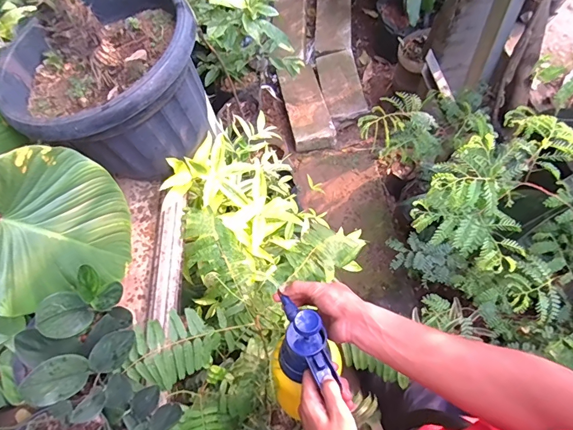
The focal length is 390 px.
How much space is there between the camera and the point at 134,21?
782 mm

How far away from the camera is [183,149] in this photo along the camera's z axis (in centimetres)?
82.4

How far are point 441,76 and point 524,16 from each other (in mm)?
422

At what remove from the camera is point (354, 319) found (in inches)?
18.94

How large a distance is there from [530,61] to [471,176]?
23.20 inches

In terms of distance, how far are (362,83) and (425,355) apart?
5.894 ft

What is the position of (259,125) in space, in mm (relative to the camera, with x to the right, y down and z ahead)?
(-81, -269, 1170)

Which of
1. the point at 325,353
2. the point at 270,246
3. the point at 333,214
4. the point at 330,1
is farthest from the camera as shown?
the point at 330,1

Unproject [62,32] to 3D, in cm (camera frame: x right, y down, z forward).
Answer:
(-37.3, -30.4, 64.5)

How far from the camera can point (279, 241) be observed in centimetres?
107.4

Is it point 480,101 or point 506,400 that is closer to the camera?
point 506,400

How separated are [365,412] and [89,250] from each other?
0.551 m

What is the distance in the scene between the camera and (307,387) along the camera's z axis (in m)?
0.469

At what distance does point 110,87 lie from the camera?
0.755 metres

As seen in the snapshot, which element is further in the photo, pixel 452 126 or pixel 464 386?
pixel 452 126

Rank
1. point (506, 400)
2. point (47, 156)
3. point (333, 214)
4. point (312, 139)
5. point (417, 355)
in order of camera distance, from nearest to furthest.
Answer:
point (506, 400), point (417, 355), point (47, 156), point (333, 214), point (312, 139)

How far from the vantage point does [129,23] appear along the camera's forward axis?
0.783m

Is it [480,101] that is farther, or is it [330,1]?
[330,1]

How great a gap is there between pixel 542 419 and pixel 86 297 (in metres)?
0.603

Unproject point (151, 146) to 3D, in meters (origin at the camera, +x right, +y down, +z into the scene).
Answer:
(-0.266, -0.134, 0.765)

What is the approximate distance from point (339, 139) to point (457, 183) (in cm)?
122.1

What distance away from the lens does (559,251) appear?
33.83 inches

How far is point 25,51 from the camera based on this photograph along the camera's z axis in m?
0.776
